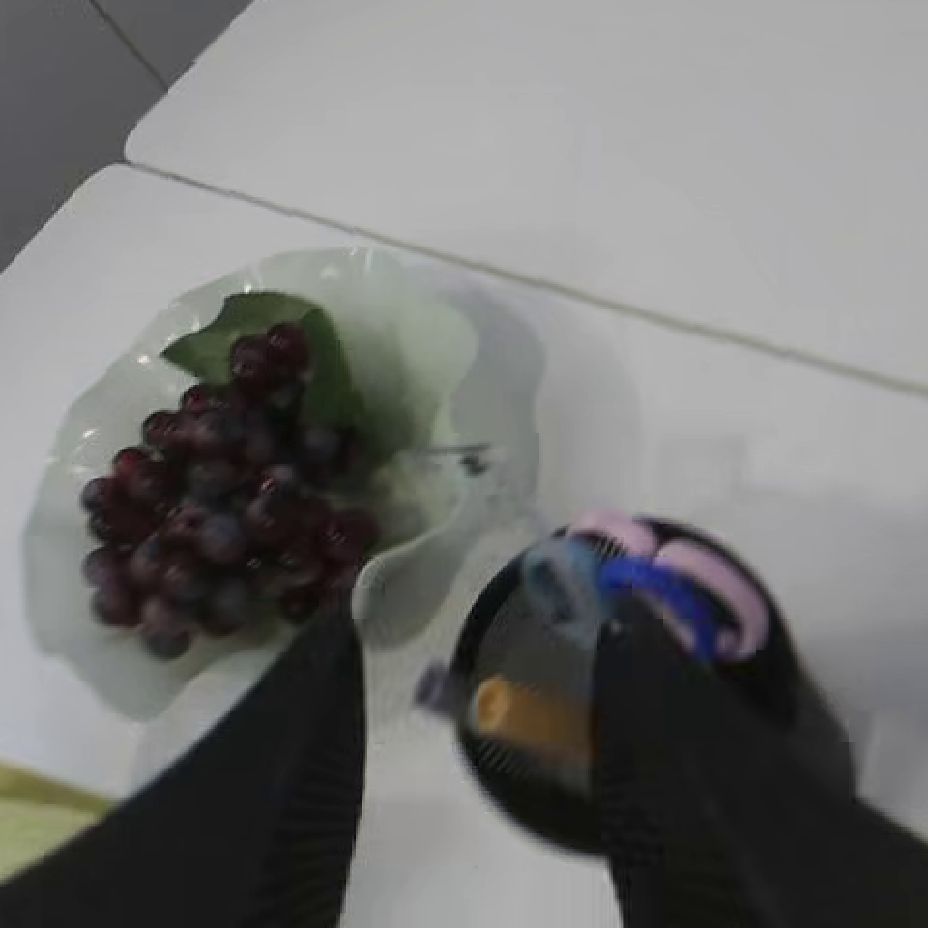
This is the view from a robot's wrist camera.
Q: Horizontally speaking, is the orange-tipped stick @ [526, 714] between the scissors @ [671, 582] and the left edge of the image?
(A) no
(B) yes
A: (B)
Q: If objects in the photo were listed from top to bottom, which of the grape @ [229, 511] or the orange-tipped stick @ [526, 714] would come later?
(A) the grape
(B) the orange-tipped stick
A: (B)
Q: Suppose the grape @ [229, 511] and the orange-tipped stick @ [526, 714] traded spots. Would the grape @ [229, 511] then be farther from the camera than the orange-tipped stick @ [526, 714]?
(A) no
(B) yes
A: (A)
Q: Which way would a fan aimed from the orange-tipped stick @ [526, 714] at the grape @ [229, 511] push the air, right or left as seen by the camera?
(A) right
(B) left
A: (B)
Q: If the arm adds an item to the left end of the row formed by the grape @ [229, 511] and the scissors @ [671, 582], which one does it go next to, the grape @ [229, 511] or the scissors @ [671, 582]?
(A) the grape
(B) the scissors
A: (A)
